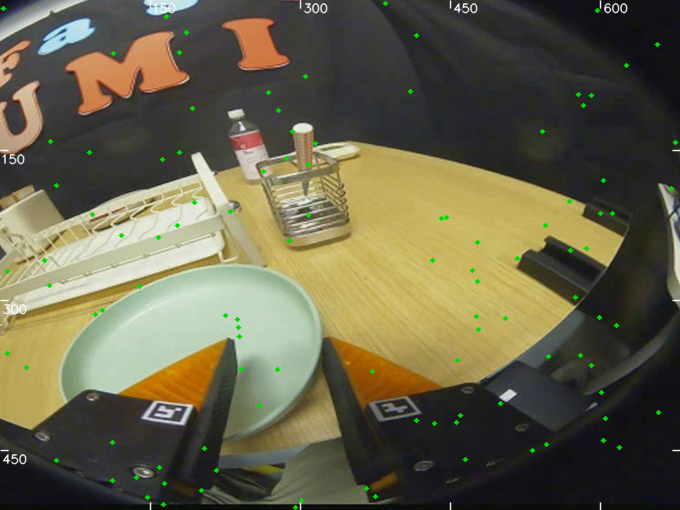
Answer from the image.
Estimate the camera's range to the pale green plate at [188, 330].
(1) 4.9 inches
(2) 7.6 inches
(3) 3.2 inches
(2)
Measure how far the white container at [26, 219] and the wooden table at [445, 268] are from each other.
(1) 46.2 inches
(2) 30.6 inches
(2)
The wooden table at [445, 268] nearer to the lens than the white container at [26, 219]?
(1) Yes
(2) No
(1)
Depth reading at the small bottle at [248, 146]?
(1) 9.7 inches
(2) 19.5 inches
(2)
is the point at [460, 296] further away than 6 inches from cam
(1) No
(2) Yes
(2)
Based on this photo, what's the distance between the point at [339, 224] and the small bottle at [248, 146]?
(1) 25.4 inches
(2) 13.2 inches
(2)
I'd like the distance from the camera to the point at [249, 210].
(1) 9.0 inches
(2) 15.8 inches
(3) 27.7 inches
(2)
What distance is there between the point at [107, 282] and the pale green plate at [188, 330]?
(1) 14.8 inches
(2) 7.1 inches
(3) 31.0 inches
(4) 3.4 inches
(2)
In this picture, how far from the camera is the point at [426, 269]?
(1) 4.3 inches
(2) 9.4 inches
(2)
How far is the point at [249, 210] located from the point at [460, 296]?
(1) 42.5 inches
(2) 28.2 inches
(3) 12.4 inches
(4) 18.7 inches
(3)
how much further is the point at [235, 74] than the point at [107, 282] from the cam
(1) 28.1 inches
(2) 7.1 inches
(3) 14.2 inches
(3)
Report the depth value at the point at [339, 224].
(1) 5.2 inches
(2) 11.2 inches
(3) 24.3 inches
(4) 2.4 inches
(2)
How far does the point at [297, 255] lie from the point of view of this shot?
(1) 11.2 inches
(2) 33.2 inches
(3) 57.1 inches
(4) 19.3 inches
(1)
